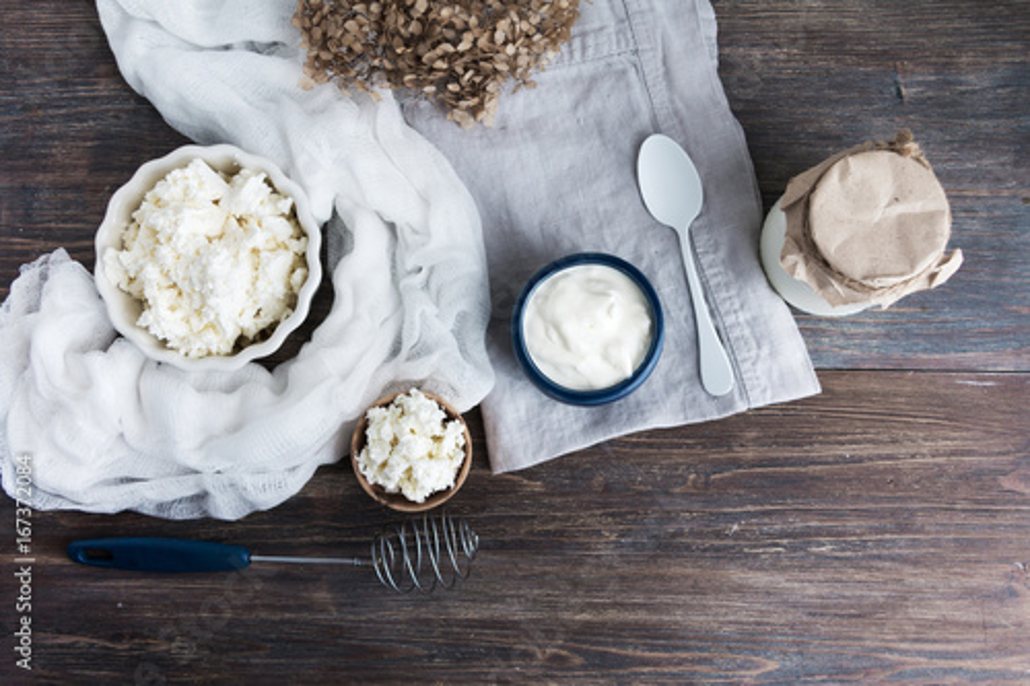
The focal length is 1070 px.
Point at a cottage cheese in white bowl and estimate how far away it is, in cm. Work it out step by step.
Position in the image: (209, 258)
Opposite edges: (118, 330), (297, 186)
Span in the image = sqrt((297 - 118)^2 + (330 - 186)^2) = 230 px
Physical span: about 13.7 cm
Depth = focal length * physical span / span in the image = 1070 * 13.7 / 230 = 63.7 cm
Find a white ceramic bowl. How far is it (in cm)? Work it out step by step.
Position in the image: (132, 305)
Opposite edges: (124, 334), (279, 169)
Span in the image = sqrt((279 - 124)^2 + (334 - 169)^2) = 226 px
Physical span: about 13.6 cm
Depth = focal length * physical span / span in the image = 1070 * 13.6 / 226 = 64.4 cm
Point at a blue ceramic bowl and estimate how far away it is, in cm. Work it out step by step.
Position in the image: (610, 390)
Opposite edges: (561, 400), (619, 258)
Span in the image = sqrt((619 - 561)^2 + (400 - 258)^2) = 153 px
Physical span: about 9.1 cm
Depth = focal length * physical span / span in the image = 1070 * 9.1 / 153 = 63.6 cm
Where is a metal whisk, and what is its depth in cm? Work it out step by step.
Position in the image: (390, 553)
Opposite edges: (69, 553), (476, 549)
Span in the image = sqrt((476 - 69)^2 + (553 - 549)^2) = 407 px
Physical span: about 26.5 cm
Depth = focal length * physical span / span in the image = 1070 * 26.5 / 407 = 69.7 cm
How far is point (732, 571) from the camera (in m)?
0.704
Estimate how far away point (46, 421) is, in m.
0.669
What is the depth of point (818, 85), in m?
0.725
